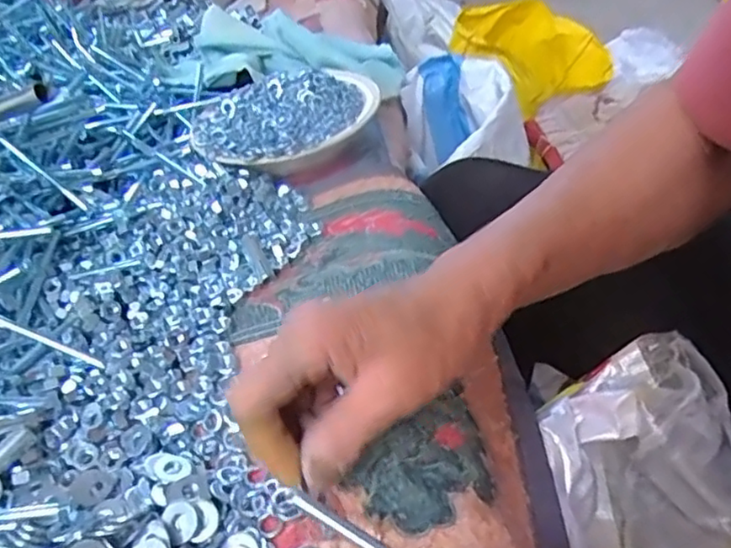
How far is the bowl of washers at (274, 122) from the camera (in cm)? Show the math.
Edges: (197, 152), (379, 91)
Real span: about 18.0 cm
Span in pixels = sqrt((379 - 197)^2 + (152 - 91)^2) = 192 px
Focal length: about 650 px
Distance from the camera = focal length * real span / span in pixels = 650 * 18.0 / 192 = 60.9 cm
